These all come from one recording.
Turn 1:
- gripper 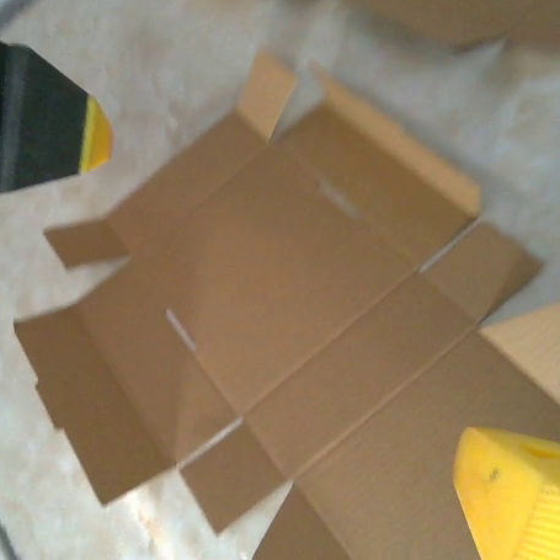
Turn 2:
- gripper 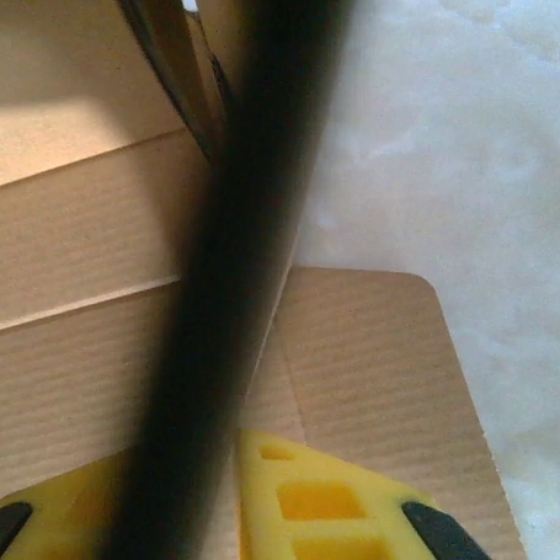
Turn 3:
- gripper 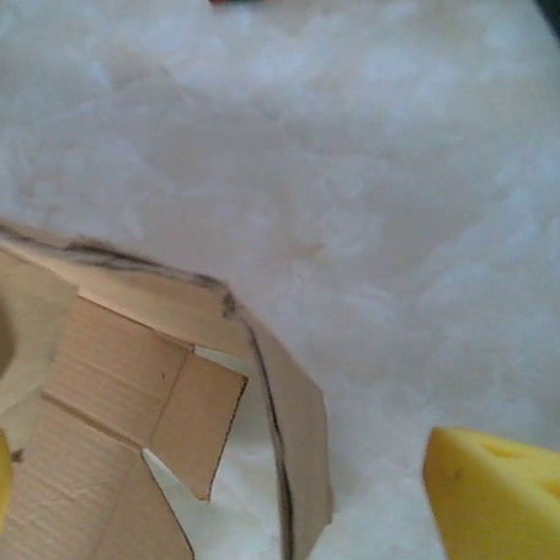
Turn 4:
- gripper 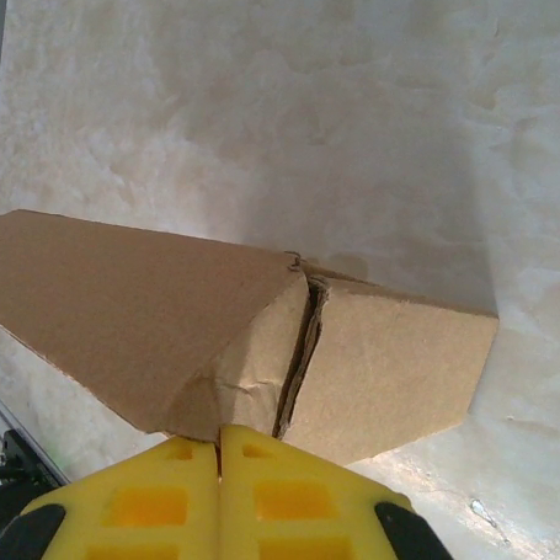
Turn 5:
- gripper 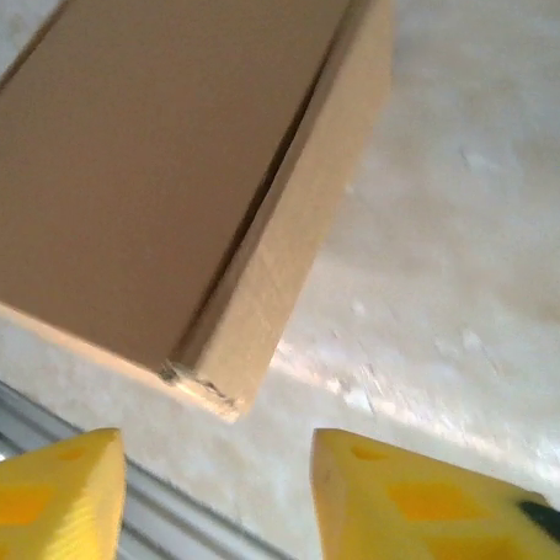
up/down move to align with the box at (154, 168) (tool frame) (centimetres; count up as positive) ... 3.5
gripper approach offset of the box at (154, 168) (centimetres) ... 8.4
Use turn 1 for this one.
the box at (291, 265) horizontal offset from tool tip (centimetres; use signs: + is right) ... 5.3
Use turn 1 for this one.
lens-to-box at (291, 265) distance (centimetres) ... 33.9
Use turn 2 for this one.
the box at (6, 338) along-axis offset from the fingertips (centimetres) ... 7.3
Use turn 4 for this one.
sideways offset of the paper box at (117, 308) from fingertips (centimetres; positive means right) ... -2.2
